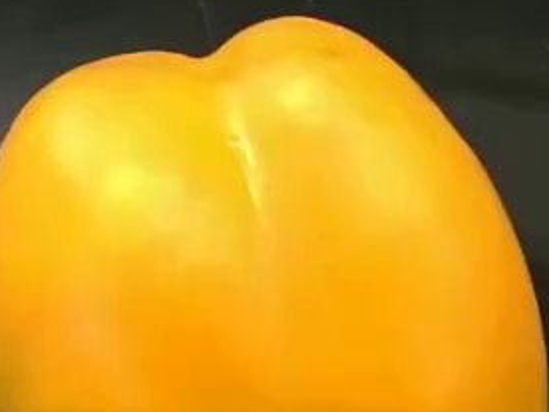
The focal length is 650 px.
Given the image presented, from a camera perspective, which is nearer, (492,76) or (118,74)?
(118,74)

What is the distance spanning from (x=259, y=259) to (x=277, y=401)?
0.62 inches

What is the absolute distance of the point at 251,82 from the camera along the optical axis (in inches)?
3.23

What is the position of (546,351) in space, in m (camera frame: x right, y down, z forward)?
(0.037, 0.020, 0.091)

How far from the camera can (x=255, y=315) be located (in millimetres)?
72

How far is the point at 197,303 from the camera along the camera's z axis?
7.2 centimetres

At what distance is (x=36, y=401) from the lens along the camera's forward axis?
0.238ft

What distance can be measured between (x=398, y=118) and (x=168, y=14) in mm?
81

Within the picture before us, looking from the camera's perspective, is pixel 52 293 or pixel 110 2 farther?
pixel 110 2

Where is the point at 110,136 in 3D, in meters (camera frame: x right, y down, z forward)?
(-0.020, -0.008, 0.077)

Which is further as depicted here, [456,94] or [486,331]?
[456,94]

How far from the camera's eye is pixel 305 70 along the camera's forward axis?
0.082 metres

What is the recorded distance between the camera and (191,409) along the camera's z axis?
0.071 metres

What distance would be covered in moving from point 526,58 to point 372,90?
0.070 metres

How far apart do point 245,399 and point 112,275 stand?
0.067 ft

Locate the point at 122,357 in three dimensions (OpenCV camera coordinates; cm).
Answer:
(-1.7, 1.7, 7.1)

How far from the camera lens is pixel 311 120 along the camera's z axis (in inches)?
3.12

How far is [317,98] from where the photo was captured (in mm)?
80

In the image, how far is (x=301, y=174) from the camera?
77 millimetres

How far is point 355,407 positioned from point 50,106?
0.172 ft
